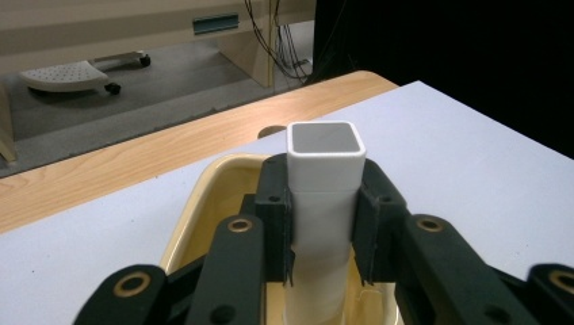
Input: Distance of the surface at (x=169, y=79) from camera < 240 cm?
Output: yep
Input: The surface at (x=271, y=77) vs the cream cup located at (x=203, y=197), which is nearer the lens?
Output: cream cup located at (x=203, y=197)
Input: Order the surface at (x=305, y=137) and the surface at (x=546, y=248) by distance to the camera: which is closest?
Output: surface at (x=305, y=137)
